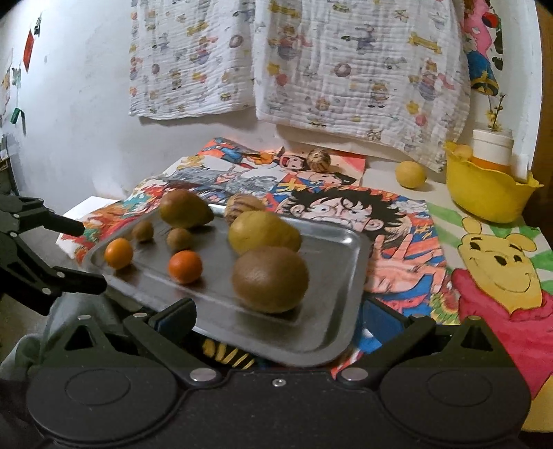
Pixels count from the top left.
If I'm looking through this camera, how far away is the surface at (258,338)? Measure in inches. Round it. 7
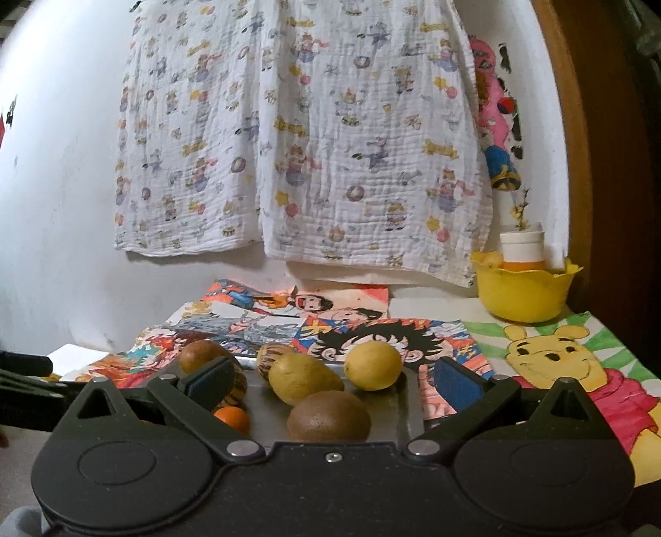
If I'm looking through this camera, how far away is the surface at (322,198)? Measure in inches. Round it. 24
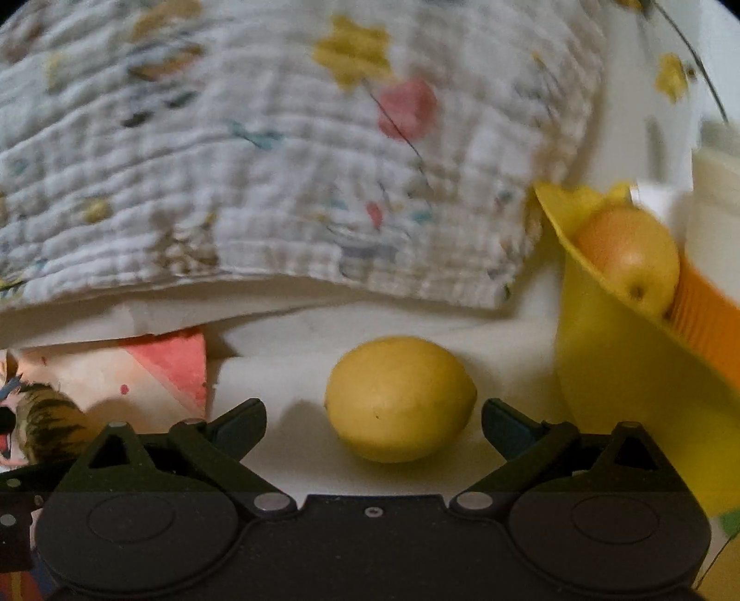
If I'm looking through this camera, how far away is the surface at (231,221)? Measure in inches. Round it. 5
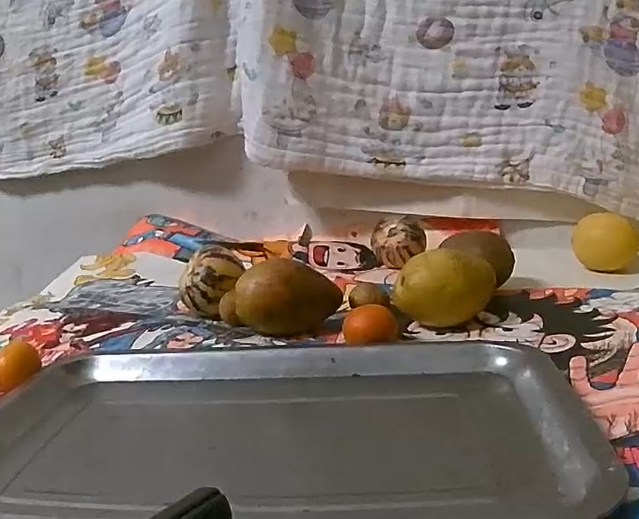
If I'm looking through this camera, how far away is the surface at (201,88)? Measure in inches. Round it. 27
